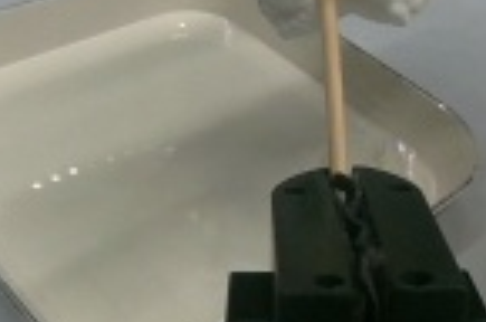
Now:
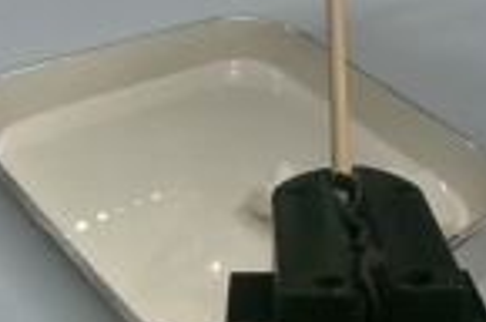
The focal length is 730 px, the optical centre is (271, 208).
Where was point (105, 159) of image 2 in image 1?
[28, 135]
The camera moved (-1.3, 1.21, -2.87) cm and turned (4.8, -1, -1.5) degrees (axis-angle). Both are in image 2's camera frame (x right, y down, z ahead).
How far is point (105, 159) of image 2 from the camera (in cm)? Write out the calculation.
Same point in image 1: (28, 135)
Lens distortion: small
Corrected for the turn = (28, 135) rotated by (-4.8, 1, 1.5) degrees = (44, 191)
Shift in x = 44 - 105 = -61 px
Pixels from centre = 44 - 271 = -227 px
Depth = (focal length · move right - pixels from centre · move ahead) / shift = (730 · (-1.3) - (-227) · (-2.87)) / (-61) = (-949 - 651.49) / (-61) = -1600.49 / (-61) = 26.2 cm
